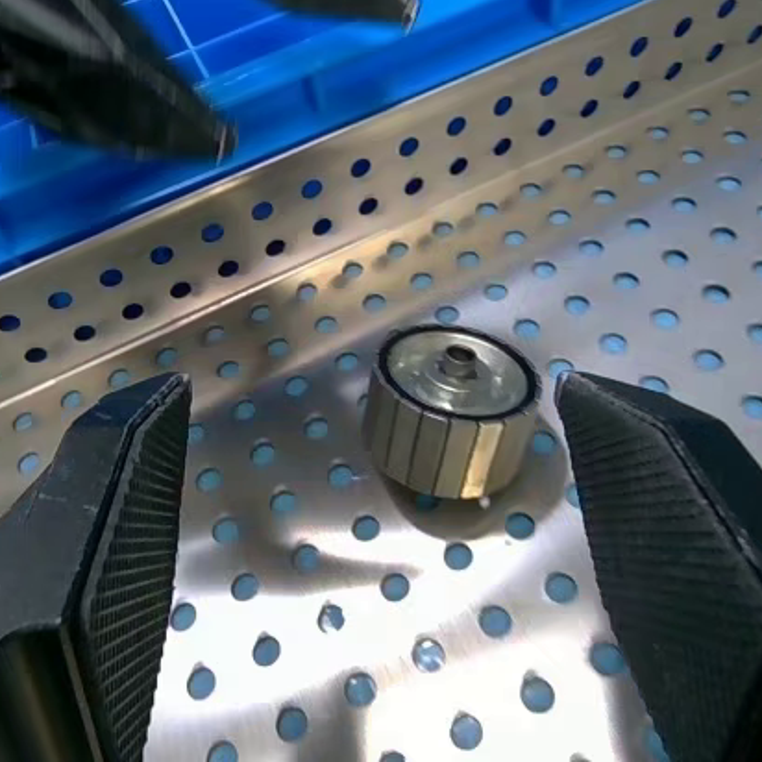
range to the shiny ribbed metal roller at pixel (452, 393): 150mm
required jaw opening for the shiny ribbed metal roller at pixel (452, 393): 34mm
